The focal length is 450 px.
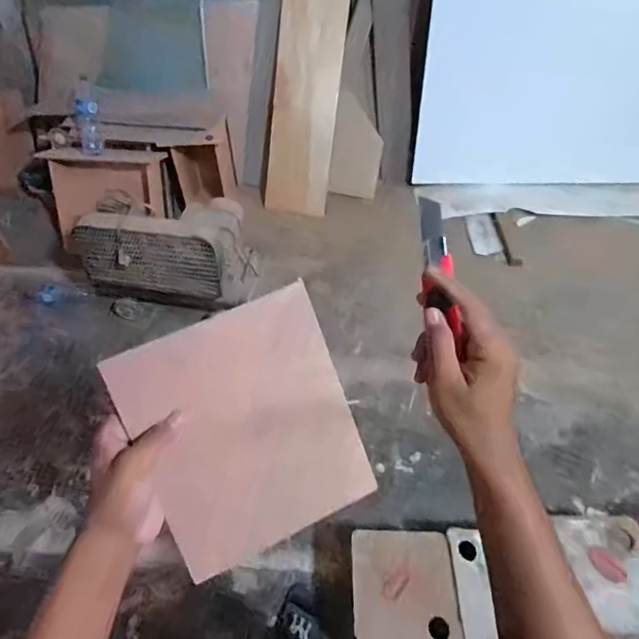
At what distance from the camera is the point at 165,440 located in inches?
15.90

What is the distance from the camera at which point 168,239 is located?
152.7 centimetres

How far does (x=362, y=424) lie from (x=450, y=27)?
1.913 meters

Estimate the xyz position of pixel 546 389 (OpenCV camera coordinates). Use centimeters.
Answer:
(84.3, 24.9, 179.1)

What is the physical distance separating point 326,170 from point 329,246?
15.54 inches

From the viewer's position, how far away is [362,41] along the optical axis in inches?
89.01

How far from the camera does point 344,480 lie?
484mm

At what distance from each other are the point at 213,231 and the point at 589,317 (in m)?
1.622

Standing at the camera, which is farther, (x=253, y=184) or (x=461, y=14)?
(x=253, y=184)

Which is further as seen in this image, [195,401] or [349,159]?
[349,159]

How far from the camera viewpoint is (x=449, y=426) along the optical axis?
383 millimetres

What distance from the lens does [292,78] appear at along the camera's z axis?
86.85 inches

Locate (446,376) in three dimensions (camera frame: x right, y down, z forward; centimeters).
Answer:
(9.8, 4.2, 36.9)

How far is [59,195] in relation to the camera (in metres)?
2.031

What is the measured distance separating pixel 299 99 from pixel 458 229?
108.7 centimetres

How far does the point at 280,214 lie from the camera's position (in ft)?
7.854

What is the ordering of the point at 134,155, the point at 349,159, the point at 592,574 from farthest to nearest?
1. the point at 349,159
2. the point at 134,155
3. the point at 592,574

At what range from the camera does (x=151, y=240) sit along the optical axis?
1536mm

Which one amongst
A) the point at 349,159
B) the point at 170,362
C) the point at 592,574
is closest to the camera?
the point at 170,362

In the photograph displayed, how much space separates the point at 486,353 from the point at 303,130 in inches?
85.09

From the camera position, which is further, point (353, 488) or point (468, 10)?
point (468, 10)

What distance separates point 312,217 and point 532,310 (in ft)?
3.809

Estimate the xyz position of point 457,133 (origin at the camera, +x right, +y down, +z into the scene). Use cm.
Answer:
(74.6, -102.3, 240.1)
